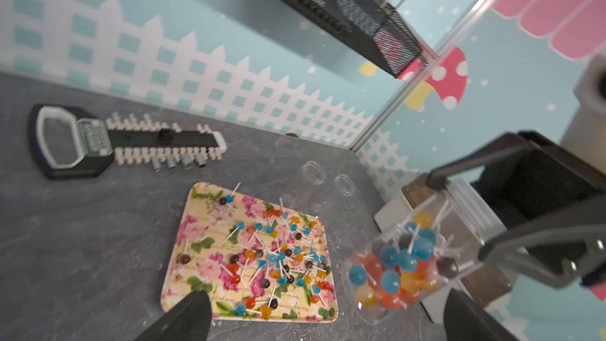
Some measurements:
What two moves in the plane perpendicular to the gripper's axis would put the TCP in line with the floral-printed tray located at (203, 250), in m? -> left by 0.193 metres / down by 0.198 metres
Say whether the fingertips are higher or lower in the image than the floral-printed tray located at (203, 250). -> lower
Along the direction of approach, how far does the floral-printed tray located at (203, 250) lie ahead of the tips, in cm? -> around 22.9 centimetres
